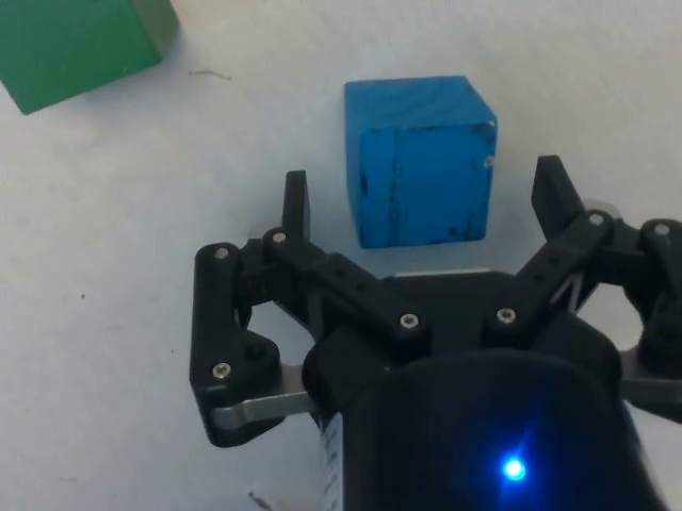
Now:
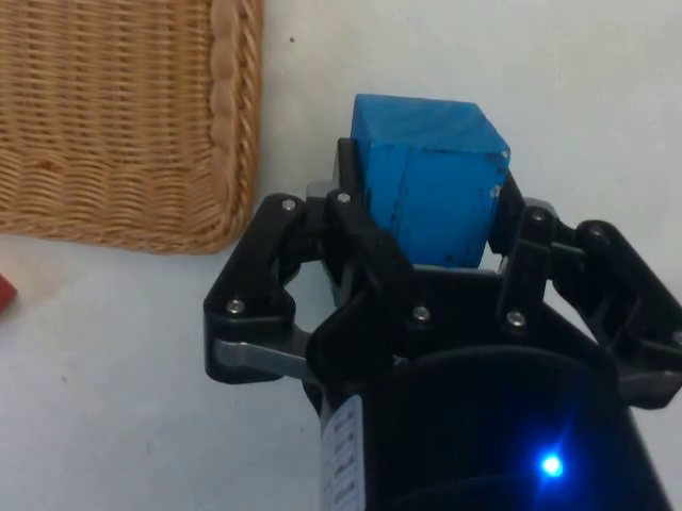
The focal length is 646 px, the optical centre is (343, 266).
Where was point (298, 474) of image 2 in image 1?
[112, 362]
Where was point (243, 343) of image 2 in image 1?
moved
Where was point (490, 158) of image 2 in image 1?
moved
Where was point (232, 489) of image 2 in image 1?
[19, 397]
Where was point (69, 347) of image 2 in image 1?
out of view
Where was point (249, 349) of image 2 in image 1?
moved
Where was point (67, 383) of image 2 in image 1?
out of view
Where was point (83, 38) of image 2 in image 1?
out of view
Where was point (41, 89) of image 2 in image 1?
out of view
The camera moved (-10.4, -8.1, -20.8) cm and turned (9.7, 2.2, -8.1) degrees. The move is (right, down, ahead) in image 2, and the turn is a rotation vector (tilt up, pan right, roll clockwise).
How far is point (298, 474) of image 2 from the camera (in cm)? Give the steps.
In image 1: (112, 362)
Lens distortion: small
Corrected for the turn = (112, 362) rotated by (-9.7, -2.2, 8.1) degrees = (55, 442)
Disparity in x = 55 - 298 = -243 px
Pixels from centre = 55 - 343 = -288 px
Depth = (focal length × move right - pixels from centre × move ahead) / disparity = (646 × (-10.4) - (-288) × (-20.8)) / (-243) = (-6718.4 - 5990.4) / (-243) = -12708.8 / (-243) = 52.3 cm
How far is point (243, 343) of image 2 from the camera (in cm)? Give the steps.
In image 1: it moved, so can't triangulate
Depth by eye ≈ 15.3 cm
